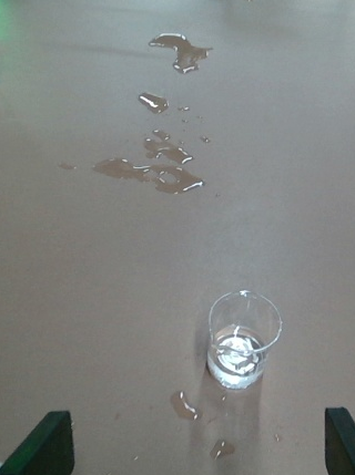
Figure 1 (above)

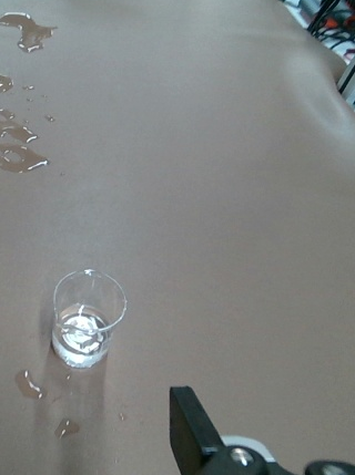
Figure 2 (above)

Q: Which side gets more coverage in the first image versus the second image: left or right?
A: left
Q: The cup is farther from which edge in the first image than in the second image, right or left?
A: left
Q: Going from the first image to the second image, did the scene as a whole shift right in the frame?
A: no
